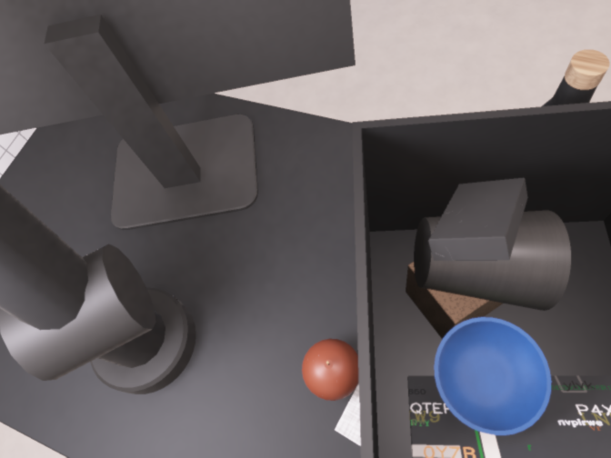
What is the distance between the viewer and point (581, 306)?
0.529m

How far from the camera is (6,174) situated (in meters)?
0.760

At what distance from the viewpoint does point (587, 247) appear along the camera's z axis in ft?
1.826

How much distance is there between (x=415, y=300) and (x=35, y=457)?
1248 millimetres

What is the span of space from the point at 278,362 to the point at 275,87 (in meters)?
1.344

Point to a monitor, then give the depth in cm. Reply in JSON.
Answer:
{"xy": [125, 76], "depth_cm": 49.2}

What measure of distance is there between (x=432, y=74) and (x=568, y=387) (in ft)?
4.719

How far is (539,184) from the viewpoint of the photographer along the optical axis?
19.57 inches

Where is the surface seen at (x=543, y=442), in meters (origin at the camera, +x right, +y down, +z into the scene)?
(0.169, 0.152, 0.331)

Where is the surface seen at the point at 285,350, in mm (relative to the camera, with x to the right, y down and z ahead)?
(-24, 147, 563)

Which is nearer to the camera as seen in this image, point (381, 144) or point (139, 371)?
point (381, 144)

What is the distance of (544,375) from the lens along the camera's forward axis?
0.349 meters

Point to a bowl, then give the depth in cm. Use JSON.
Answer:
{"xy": [492, 376], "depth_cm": 37.0}

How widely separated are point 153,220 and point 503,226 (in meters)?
0.478

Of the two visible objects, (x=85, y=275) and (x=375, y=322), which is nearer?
(x=85, y=275)

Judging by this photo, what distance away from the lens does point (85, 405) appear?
0.573 meters

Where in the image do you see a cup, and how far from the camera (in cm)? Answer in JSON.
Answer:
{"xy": [504, 281], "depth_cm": 38.9}

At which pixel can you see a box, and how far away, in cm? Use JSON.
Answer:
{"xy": [480, 222], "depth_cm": 37.9}

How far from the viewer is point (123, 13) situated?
45.5 cm

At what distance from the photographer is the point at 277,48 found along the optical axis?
51.2cm
